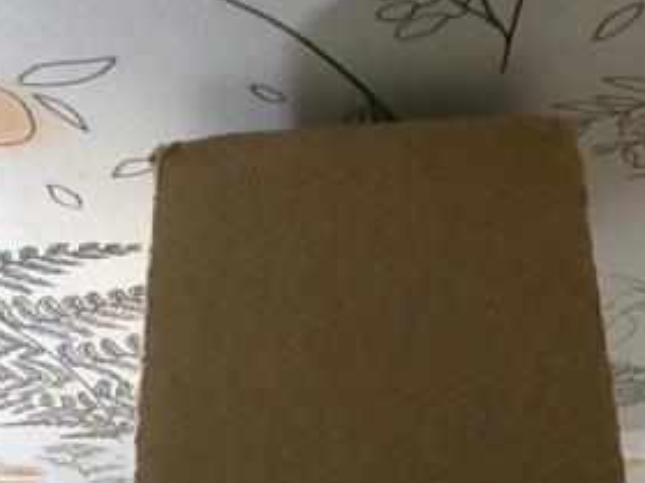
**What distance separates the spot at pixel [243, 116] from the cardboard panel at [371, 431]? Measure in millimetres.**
around 37mm

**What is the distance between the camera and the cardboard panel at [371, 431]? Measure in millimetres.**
around 74mm

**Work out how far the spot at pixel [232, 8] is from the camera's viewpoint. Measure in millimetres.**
around 77mm

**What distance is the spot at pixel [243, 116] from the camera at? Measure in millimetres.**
around 94mm

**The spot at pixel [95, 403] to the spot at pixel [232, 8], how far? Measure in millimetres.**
around 149mm

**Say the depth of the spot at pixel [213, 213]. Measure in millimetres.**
around 81mm

